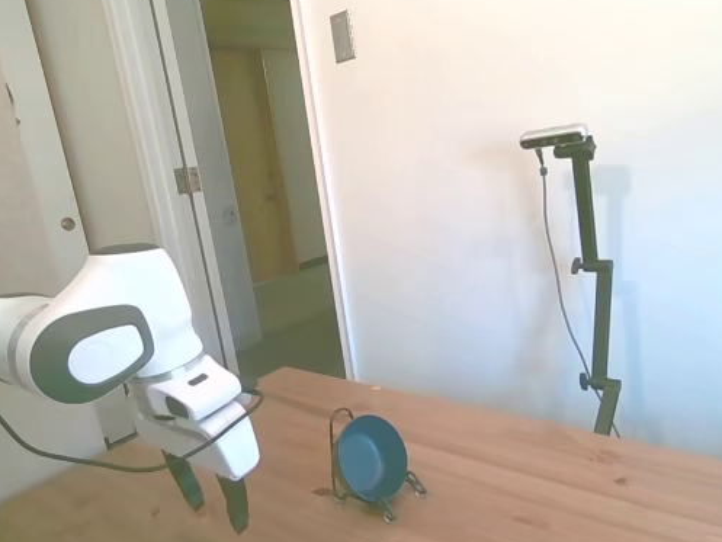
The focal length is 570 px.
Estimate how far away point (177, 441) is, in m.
0.650
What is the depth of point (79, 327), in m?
0.507
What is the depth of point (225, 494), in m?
0.643
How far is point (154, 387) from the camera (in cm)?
59.4
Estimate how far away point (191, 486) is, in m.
0.716
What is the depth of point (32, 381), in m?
0.510
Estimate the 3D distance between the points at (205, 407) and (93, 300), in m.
0.148
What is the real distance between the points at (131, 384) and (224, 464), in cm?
13.0
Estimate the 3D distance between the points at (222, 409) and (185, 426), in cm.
6.5
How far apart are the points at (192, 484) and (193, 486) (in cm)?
0.3
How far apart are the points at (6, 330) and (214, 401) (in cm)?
20.4
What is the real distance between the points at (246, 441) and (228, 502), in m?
0.094
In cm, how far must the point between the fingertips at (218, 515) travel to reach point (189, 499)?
4.4
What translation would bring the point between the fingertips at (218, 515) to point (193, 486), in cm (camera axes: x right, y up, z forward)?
-3.5, 3.0, 1.7
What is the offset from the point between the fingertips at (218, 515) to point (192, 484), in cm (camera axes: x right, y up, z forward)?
-3.7, 3.3, 1.5
